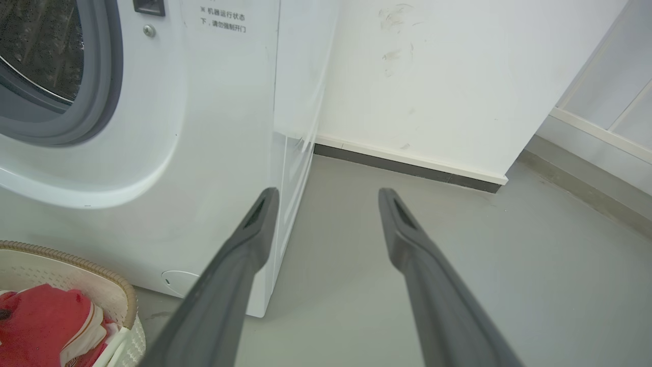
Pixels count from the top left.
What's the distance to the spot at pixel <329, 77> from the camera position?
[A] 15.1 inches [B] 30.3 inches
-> B
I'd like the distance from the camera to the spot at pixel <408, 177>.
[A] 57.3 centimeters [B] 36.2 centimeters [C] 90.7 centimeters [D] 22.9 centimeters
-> C
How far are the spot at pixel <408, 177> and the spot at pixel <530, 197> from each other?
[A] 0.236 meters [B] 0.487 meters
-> B
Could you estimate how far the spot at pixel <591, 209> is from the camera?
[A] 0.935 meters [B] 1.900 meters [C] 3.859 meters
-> A
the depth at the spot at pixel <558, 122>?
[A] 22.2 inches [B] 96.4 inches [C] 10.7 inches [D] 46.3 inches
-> D
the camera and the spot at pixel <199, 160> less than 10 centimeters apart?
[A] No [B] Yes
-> A
